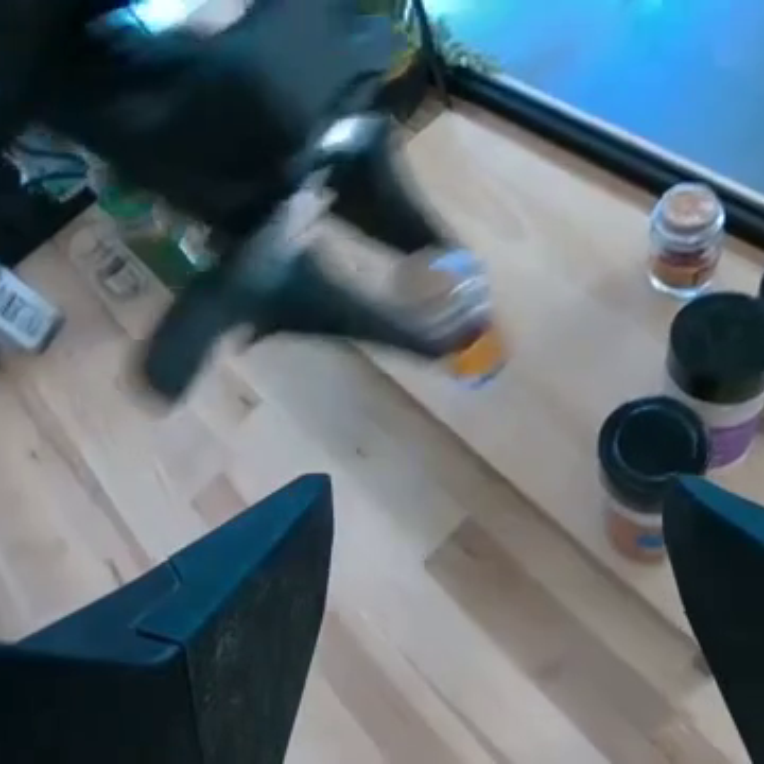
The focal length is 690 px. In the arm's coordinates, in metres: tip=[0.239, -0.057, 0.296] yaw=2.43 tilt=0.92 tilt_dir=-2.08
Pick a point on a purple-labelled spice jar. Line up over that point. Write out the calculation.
Purple-labelled spice jar: pixel (724, 357)
Spot straight below the gripper: (603, 703)
Offset right in the image ≈ 0.069 m
Offset up in the image ≈ 0.114 m
Image right, in the arm's axes = (cos(yaw), sin(yaw)) = (cos(2.43), sin(2.43)) = (-0.757, 0.653)
Image up, in the arm's axes = (-sin(yaw), cos(yaw)) = (-0.653, -0.757)
Move = offset right × image right + offset up × image up = 0.069 × (-0.757, 0.653) + 0.114 × (-0.653, -0.757) = (-0.127, -0.041) m
New position = tip + move = (0.239, -0.057) + (-0.127, -0.041) = (0.112, -0.098) m
Length of the move = √((-0.127)² + (-0.041)²) = 0.133 m
Already lined up (within 0.02 m)? 0.133 ≥ 0.02, so no
